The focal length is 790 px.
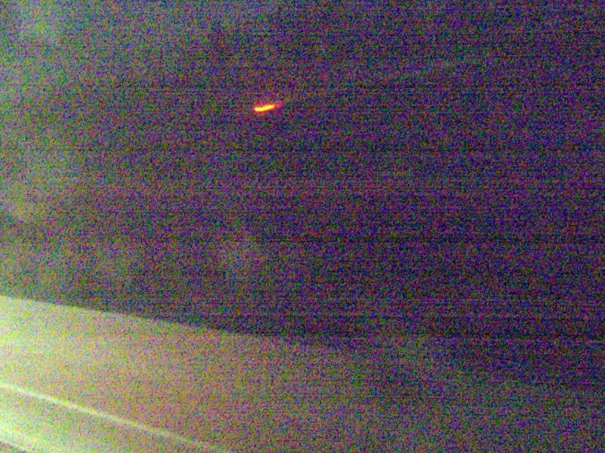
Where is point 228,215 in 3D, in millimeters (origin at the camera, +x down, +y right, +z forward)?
(-83, -524, 5505)

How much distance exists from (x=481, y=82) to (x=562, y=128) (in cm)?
859

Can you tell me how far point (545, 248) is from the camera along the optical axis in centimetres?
386

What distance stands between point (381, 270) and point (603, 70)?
91.7ft

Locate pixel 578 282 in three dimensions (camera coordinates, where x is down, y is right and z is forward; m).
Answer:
(0.24, 1.21, 3.54)

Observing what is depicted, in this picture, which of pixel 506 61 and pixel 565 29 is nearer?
pixel 565 29

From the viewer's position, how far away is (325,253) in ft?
15.1

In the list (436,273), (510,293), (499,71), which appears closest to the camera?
(510,293)

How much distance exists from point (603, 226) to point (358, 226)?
1409mm

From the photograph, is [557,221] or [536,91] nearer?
[557,221]

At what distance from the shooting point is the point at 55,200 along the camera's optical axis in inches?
1847

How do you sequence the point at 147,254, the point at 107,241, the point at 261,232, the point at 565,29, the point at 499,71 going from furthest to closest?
the point at 499,71 > the point at 565,29 > the point at 107,241 > the point at 147,254 > the point at 261,232

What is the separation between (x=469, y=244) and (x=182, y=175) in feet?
9.39

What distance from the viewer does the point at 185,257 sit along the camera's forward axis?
519 cm

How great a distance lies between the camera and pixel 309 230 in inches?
189

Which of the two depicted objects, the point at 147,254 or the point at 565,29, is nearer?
the point at 147,254

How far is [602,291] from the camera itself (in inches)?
135

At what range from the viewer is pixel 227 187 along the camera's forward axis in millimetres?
5852

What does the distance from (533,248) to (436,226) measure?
2.01ft

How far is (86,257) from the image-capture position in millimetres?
5825

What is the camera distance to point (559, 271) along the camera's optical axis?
3633 millimetres

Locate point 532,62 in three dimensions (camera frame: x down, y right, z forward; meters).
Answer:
(-6.92, 9.86, 33.99)

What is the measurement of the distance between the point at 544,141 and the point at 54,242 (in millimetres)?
23656
